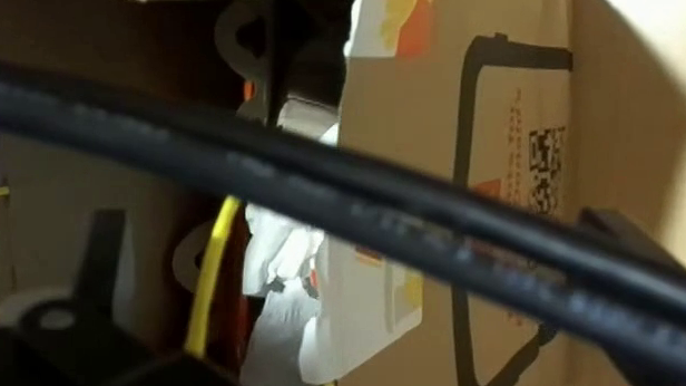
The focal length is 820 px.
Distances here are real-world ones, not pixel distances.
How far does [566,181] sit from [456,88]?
242mm

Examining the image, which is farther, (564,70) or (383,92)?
(564,70)

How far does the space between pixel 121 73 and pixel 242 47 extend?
0.09m

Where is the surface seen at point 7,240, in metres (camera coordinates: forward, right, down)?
(0.333, -0.143, 0.021)

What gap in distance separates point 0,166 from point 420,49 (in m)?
0.18

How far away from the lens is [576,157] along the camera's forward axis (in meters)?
0.61

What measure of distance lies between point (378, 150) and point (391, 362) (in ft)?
0.27

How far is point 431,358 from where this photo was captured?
352 mm

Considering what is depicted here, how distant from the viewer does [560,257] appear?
105 millimetres

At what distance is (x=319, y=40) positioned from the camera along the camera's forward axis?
19.51 inches

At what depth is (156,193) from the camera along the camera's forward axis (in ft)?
1.45

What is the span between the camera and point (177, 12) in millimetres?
415

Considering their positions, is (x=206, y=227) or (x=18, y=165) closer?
(x=18, y=165)

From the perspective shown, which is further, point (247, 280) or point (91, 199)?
point (247, 280)

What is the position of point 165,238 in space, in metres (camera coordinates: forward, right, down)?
(0.457, -0.101, 0.026)

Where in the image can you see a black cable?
(167, 141)

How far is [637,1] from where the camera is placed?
0.58 meters

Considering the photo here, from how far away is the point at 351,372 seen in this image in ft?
0.93
